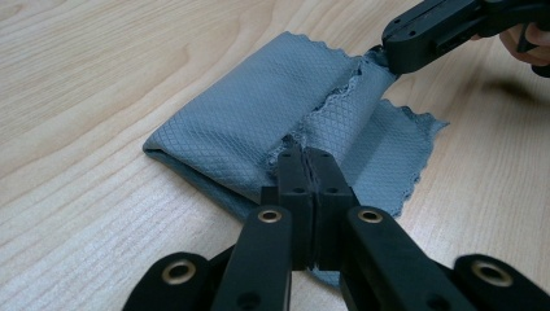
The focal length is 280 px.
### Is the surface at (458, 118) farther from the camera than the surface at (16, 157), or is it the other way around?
The surface at (458, 118).

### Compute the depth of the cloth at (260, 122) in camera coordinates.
0.14 m.

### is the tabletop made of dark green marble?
No, the tabletop is light with a wood grain look.

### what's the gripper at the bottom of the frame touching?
the folded blue cloth

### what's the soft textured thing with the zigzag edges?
a grey-blue cloth

